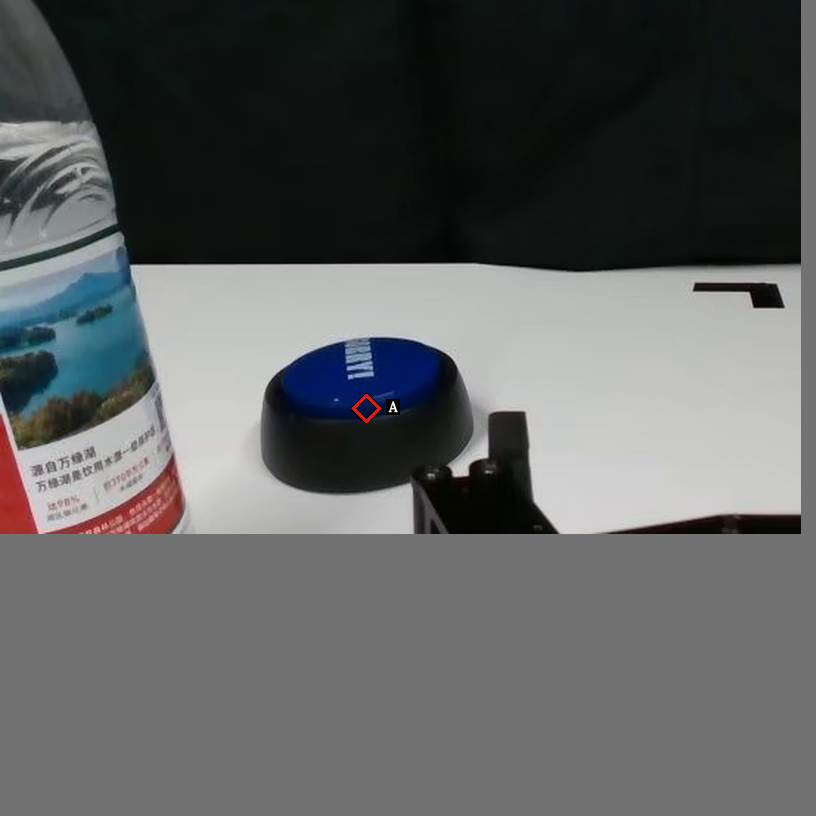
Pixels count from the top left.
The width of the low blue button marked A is 0.084 metres.
